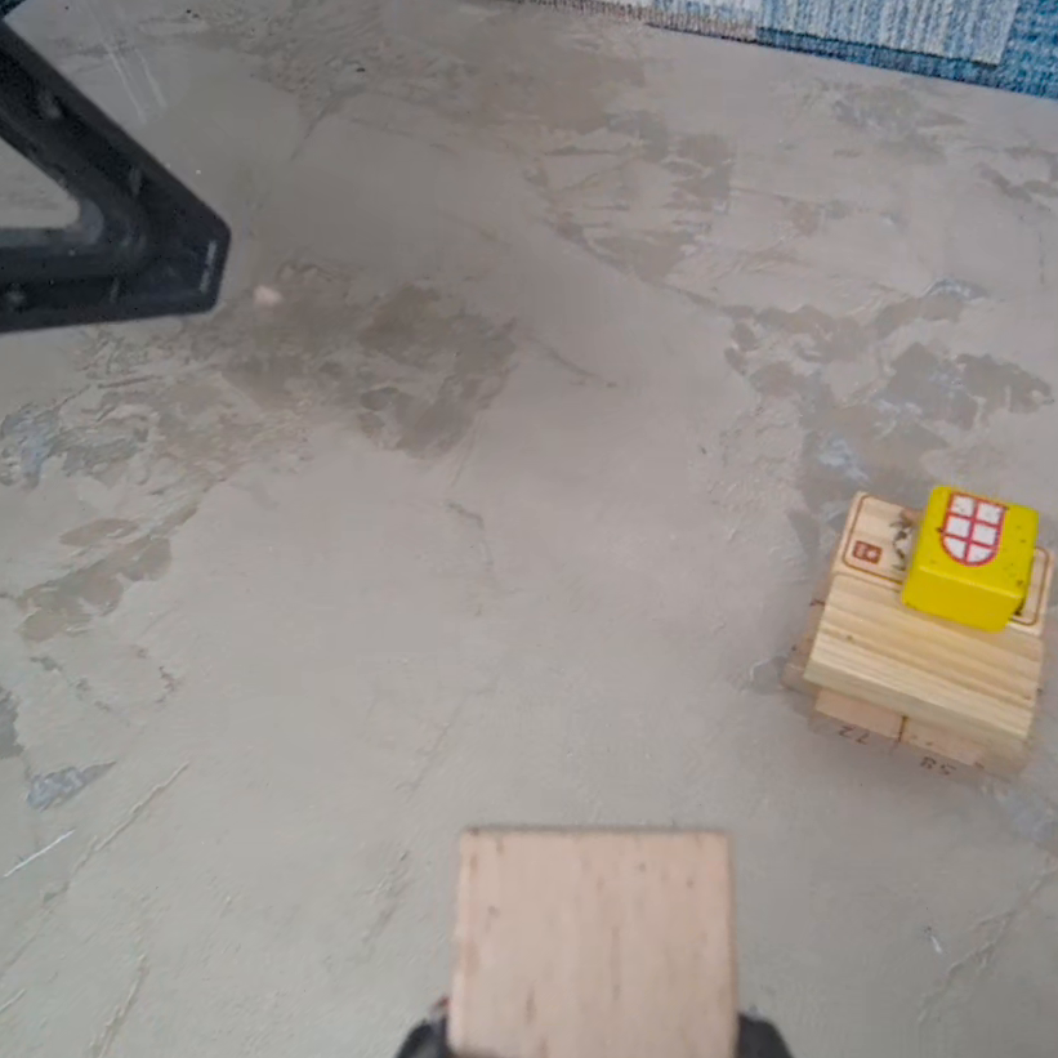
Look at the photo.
The yellow cube — how wide is it in reality? Tell me briefly.
Answer: Close to 3.1 cm.
What's the camera's distance to the yellow cube? Answer in a sentence.
Answer: Its depth is about 23.3 cm.
